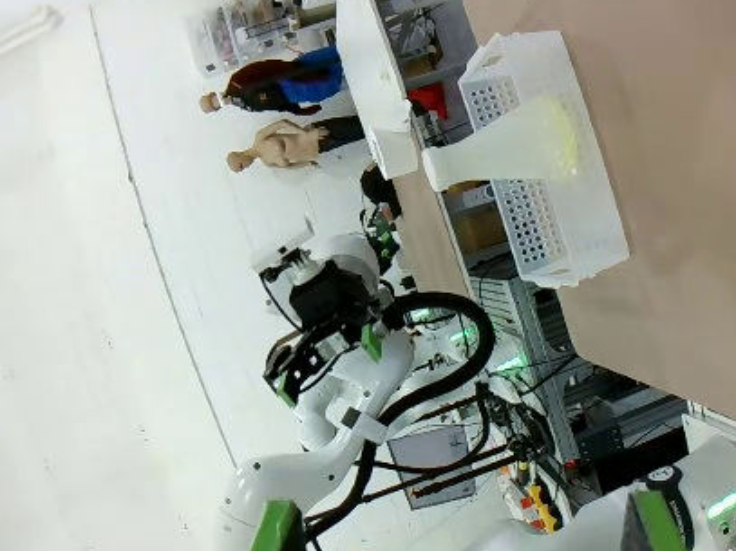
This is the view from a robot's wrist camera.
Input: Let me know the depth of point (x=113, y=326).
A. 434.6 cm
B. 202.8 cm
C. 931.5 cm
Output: A
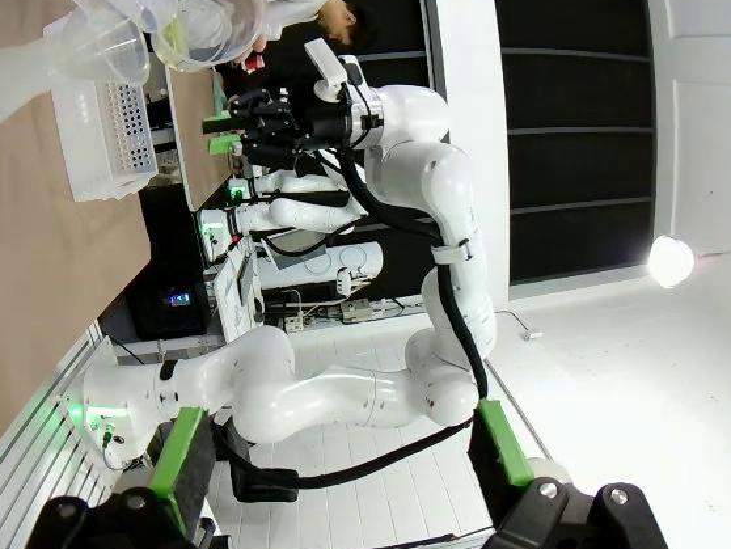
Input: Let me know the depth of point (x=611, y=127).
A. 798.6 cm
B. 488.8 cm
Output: B
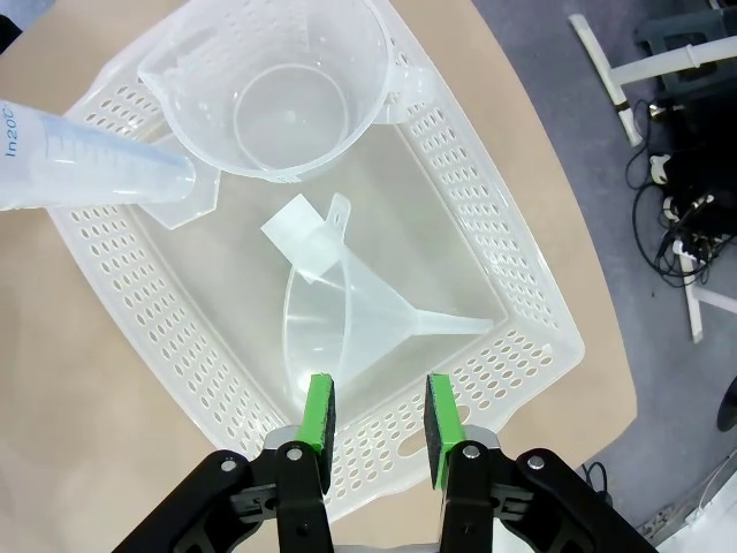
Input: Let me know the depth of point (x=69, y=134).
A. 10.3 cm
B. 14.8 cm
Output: A
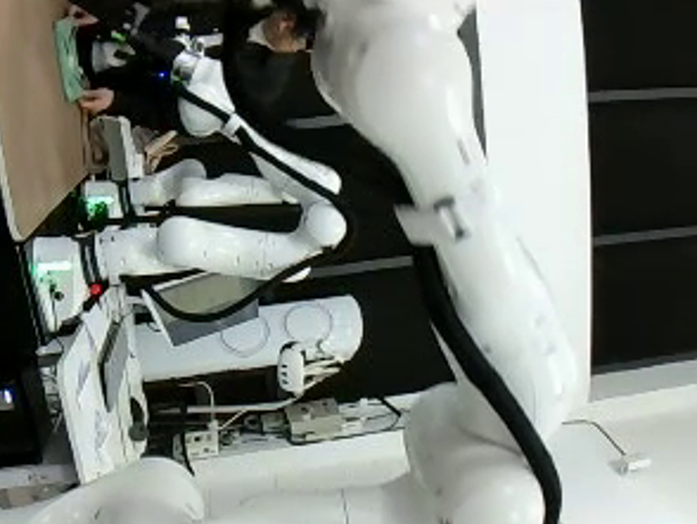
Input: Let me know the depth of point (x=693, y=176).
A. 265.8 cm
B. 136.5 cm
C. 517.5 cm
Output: C
